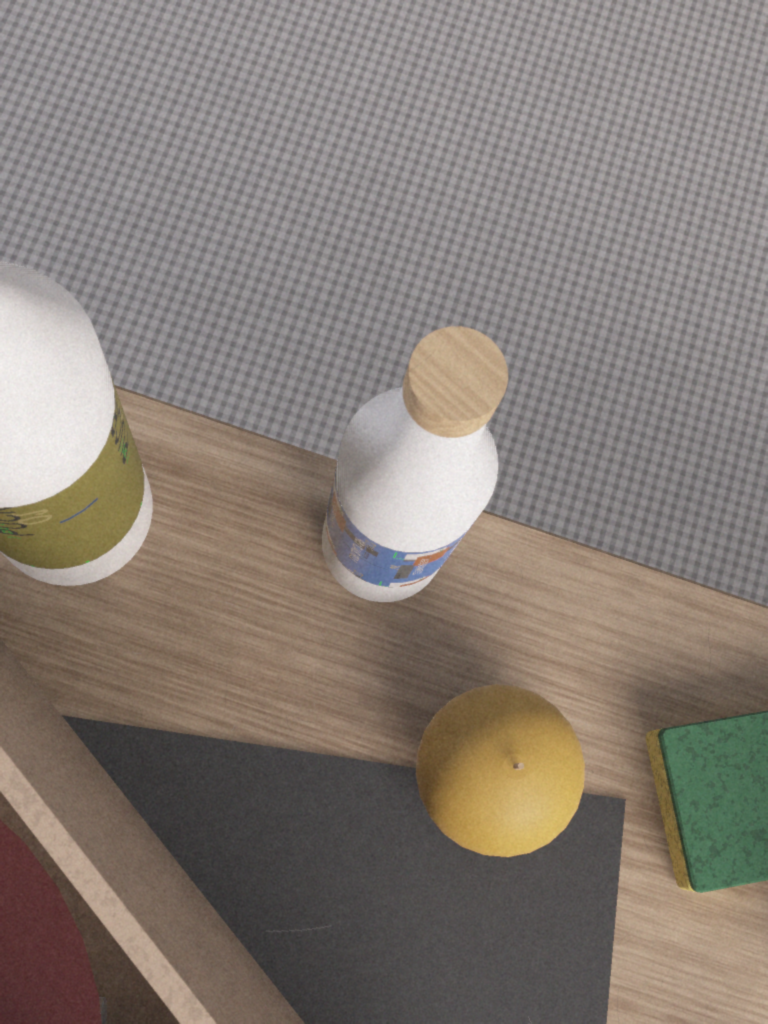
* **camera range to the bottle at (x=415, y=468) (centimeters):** 40
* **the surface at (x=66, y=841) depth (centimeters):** 32
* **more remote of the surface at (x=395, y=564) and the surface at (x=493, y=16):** surface at (x=493, y=16)
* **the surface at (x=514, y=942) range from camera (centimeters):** 54
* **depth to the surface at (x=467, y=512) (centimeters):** 43
